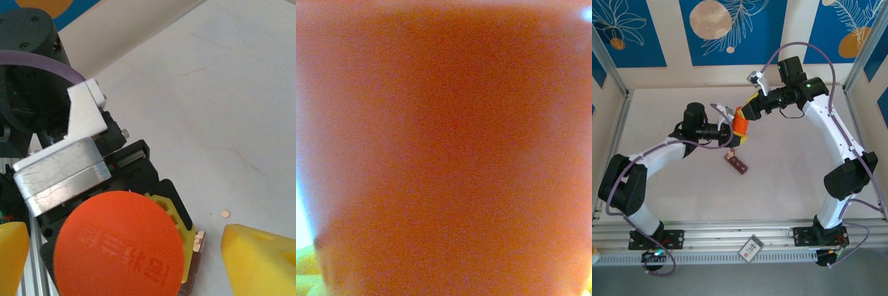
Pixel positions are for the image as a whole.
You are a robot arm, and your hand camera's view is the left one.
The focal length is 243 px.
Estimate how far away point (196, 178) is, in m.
0.42
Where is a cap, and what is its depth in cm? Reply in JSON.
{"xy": [117, 247], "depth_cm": 8.3}
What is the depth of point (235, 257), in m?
0.08
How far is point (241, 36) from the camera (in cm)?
53.1
